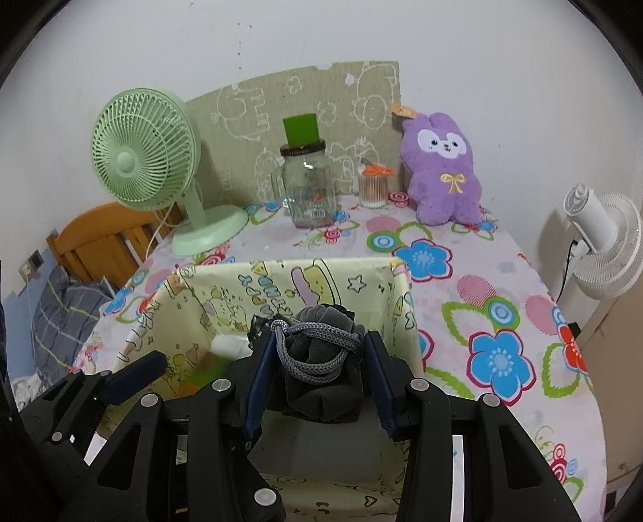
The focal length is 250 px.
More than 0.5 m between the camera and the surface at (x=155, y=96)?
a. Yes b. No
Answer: b
